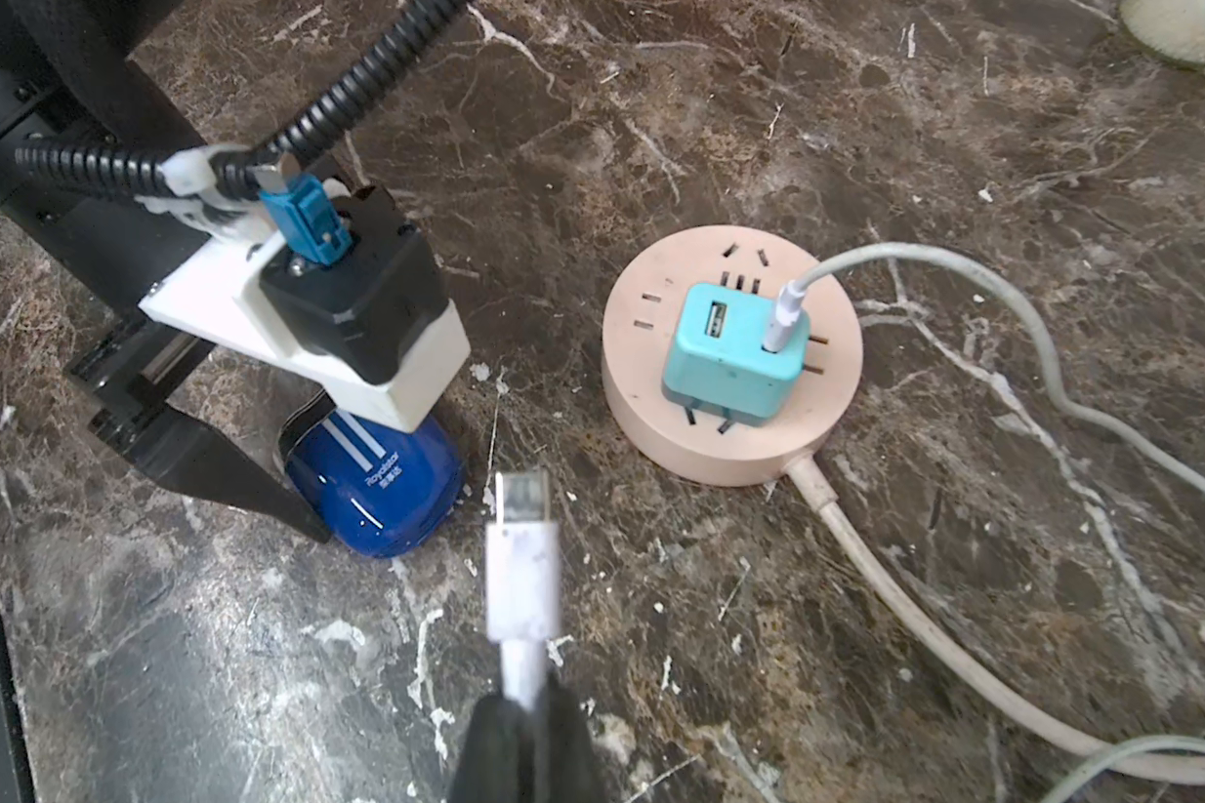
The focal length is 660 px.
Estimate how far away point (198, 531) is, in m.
0.28
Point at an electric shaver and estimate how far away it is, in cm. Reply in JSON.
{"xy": [378, 490], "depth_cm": 24.5}
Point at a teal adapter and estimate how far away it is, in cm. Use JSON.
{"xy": [731, 353], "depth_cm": 20.8}
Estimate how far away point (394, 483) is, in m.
0.25
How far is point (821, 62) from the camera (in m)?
0.36
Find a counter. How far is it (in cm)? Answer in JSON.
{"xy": [910, 79], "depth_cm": 35.1}
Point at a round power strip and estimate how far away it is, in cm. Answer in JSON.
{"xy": [647, 402], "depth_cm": 25.3}
